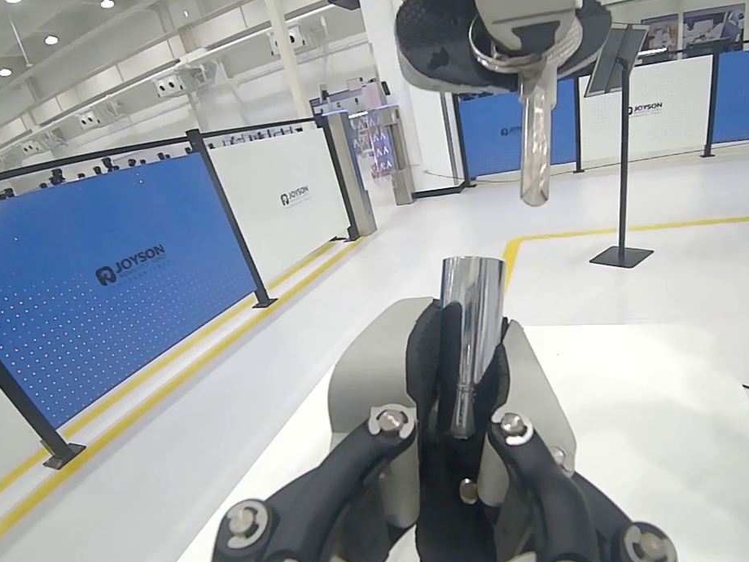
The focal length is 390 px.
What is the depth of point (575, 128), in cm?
458.3
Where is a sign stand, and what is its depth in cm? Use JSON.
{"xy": [617, 57], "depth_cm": 190.6}
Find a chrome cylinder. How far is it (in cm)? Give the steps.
Pixel: (472, 281)
Endpoints: (463, 438), (475, 257)
Size in the image = √((475 - 463)² + (438 - 257)²) = 181 px
Actual size ≈ 5.4 cm
Depth = focal length · actual size / size in the image = 390 · 5.4 / 181 = 11.6 cm
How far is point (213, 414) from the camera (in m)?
1.749
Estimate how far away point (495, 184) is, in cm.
507.8
